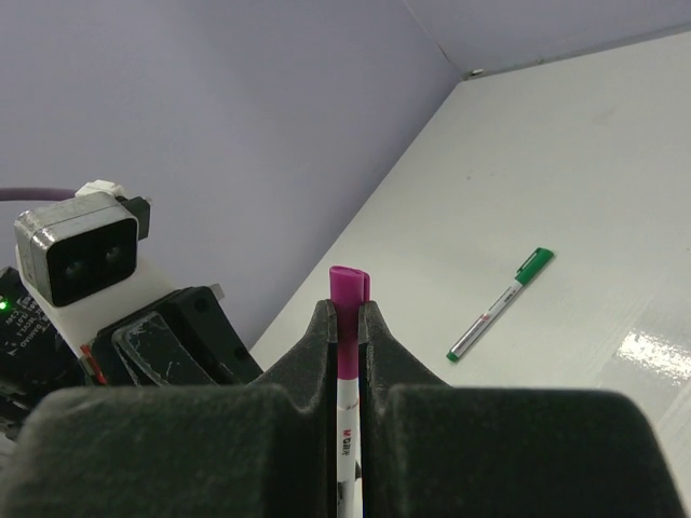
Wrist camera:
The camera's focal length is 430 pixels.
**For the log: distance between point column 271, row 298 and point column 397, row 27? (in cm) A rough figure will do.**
Around 55 cm

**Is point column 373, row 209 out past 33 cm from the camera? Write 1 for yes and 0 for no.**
1

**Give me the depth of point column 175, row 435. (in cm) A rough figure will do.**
Around 3 cm

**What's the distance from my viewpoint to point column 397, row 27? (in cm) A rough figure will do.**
Around 76 cm

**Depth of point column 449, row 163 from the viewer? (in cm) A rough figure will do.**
Around 65 cm

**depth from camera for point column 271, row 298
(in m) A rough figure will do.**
Around 0.80 m

